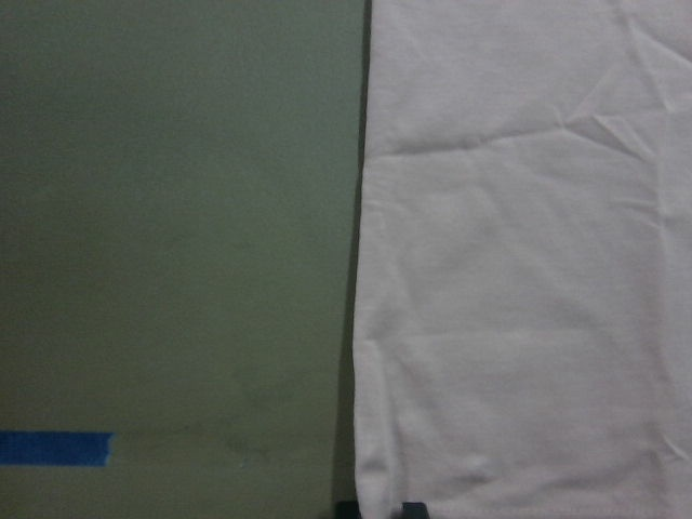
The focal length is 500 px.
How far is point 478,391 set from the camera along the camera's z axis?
164 mm

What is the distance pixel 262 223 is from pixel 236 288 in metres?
0.022

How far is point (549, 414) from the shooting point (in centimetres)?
16.6

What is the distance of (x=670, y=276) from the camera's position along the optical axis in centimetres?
17.3

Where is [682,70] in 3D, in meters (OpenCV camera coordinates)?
(0.120, -0.068, 0.178)

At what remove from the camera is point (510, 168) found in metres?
0.171

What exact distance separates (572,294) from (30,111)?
0.611 ft

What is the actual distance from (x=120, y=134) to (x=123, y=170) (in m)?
0.012

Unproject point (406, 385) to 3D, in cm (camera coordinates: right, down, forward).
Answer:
(1.9, 4.0, 16.2)

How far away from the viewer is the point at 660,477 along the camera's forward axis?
0.167 meters

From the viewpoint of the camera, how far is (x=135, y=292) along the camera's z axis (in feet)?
0.518

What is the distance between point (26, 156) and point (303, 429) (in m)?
0.123

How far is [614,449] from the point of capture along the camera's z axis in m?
0.167

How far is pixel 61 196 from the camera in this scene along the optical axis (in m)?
0.158

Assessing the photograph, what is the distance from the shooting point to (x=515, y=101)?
17.3 centimetres

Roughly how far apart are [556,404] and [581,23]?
133 millimetres

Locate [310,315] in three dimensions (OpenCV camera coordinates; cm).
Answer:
(-1.1, 1.7, 16.2)

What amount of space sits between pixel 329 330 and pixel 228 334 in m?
0.032
